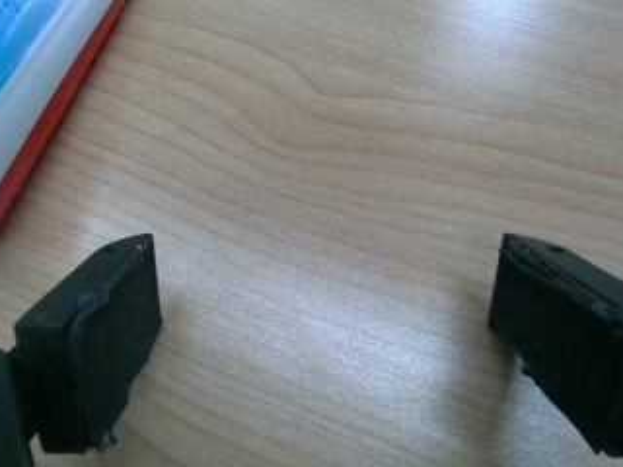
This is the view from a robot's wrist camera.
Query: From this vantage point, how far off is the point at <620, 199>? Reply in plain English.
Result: Measured from the camera, the point at <620, 199> is 4.9 in away.
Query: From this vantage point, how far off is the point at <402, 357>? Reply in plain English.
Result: Measured from the camera, the point at <402, 357> is 4.0 in away.
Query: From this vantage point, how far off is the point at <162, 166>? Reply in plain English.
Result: Measured from the camera, the point at <162, 166> is 4.9 in away.
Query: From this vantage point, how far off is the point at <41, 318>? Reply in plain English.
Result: Measured from the camera, the point at <41, 318> is 2.3 in away.
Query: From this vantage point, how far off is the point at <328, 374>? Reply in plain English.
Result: Measured from the camera, the point at <328, 374> is 3.9 in away.
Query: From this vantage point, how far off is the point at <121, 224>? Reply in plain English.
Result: Measured from the camera, the point at <121, 224> is 4.5 in away.
